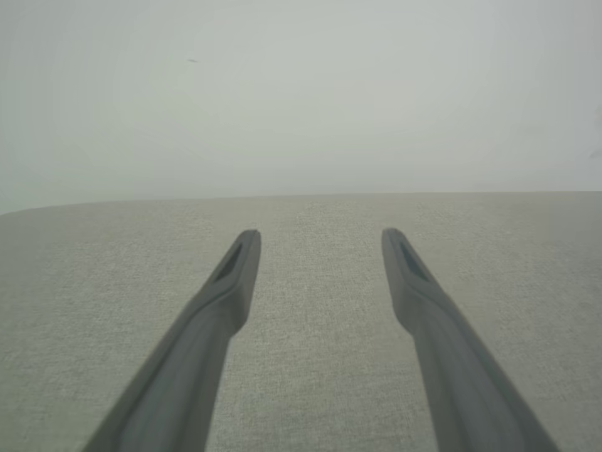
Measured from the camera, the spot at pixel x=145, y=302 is 262 mm away.
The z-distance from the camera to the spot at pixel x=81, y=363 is 217 mm.
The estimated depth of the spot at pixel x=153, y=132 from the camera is 540 mm.
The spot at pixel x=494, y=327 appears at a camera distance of 229 mm.
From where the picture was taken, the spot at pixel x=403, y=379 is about 200 mm away.
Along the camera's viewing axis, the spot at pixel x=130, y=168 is 573 mm out.
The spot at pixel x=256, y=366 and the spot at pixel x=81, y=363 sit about 117 mm from each other.
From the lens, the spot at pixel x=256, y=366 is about 212 mm away.
